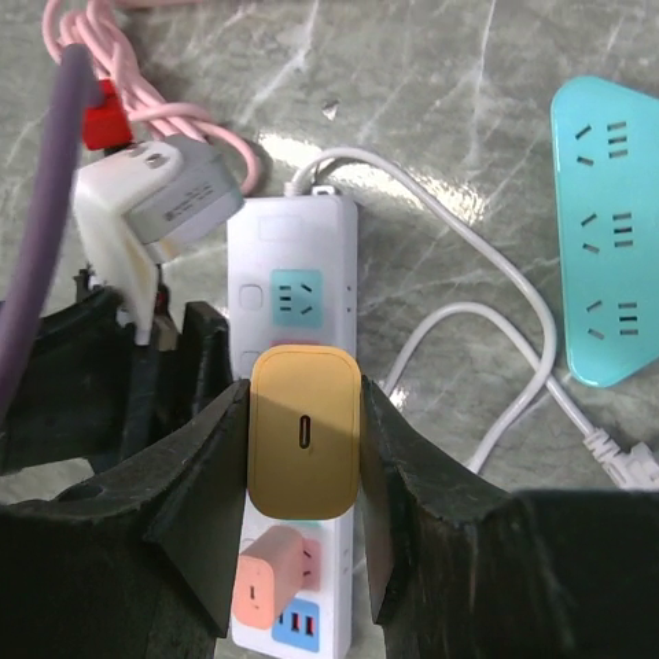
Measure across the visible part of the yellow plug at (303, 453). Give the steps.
Actual size ≈ 4.2 cm
Endpoints: (302, 517), (307, 346)
Size in pixels = √((307 - 302)² + (517 - 346)²) = 171 px
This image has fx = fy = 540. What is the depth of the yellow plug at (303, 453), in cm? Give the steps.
Distance from the camera = focal length · actual size / size in pixels = 540 · 4.2 / 171 = 13.3 cm
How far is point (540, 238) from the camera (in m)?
0.297
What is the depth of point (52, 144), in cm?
12.9
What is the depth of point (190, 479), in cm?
8.4
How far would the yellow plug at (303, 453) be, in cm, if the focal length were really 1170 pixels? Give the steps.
Distance from the camera = focal length · actual size / size in pixels = 1170 · 4.2 / 171 = 28.7 cm
